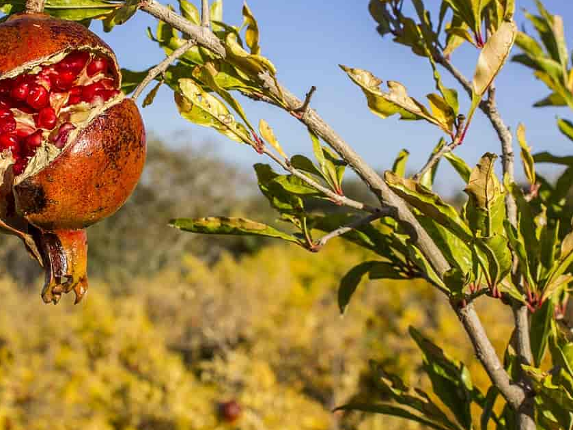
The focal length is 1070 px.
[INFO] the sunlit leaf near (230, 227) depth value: 0.461 m
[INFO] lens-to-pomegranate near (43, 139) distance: 0.395 m
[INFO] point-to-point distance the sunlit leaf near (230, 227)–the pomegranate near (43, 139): 0.101 m
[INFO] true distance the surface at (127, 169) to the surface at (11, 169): 0.042 m
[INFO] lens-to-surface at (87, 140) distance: 0.384 m
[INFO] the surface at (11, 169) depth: 0.394 m
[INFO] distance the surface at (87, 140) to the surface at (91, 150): 0.004 m
